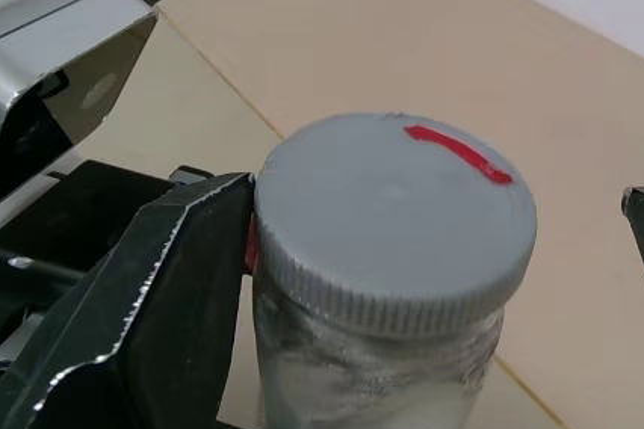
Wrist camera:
How far does the camera sit from the ribbed grey lid @ [395, 236]? 8.6 cm
Tell me how wide the ribbed grey lid @ [395, 236] is. 4.2 cm
